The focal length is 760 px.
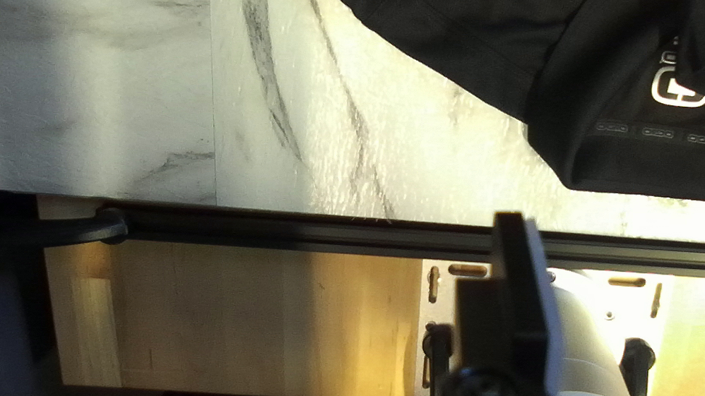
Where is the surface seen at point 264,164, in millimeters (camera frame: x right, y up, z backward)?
(-61, 23, -550)

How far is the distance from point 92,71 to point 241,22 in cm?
11.0

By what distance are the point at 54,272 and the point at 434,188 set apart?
0.978ft

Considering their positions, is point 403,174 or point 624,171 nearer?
point 624,171

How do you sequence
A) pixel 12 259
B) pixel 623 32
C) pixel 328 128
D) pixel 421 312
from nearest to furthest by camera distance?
pixel 623 32, pixel 328 128, pixel 421 312, pixel 12 259

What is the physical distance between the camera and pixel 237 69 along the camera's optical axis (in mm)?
532

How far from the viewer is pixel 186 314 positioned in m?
0.605

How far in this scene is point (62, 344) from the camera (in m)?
0.626

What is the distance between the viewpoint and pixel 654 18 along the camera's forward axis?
0.474m

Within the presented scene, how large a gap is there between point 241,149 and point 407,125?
0.118 meters

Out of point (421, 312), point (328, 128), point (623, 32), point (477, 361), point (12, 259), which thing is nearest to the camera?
point (477, 361)

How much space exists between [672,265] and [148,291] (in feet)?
1.290

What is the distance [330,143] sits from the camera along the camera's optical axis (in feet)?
1.772

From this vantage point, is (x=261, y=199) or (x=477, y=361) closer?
(x=477, y=361)

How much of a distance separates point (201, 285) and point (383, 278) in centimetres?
14.1

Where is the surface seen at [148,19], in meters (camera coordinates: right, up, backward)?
(-0.133, 0.117, -0.528)

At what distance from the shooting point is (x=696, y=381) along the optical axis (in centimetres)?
56.8

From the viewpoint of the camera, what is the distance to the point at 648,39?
0.470 metres

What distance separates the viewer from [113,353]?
2.045ft

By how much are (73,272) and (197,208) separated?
11.7 cm

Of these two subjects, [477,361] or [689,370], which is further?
[689,370]

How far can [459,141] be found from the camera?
20.80 inches

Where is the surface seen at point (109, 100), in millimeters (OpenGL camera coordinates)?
(-165, 66, -548)
